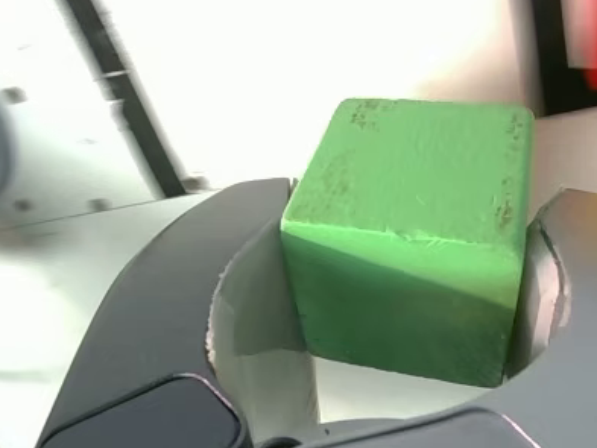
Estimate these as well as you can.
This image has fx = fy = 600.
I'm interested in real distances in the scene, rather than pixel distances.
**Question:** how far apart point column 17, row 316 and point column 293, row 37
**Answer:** About 0.283 metres

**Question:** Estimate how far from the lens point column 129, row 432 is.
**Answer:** About 0.068 metres

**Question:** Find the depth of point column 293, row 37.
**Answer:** About 0.254 metres

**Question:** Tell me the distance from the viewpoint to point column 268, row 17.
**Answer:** About 0.252 metres

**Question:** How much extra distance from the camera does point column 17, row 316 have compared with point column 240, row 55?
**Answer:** About 0.141 metres

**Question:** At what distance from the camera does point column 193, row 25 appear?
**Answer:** About 0.262 metres

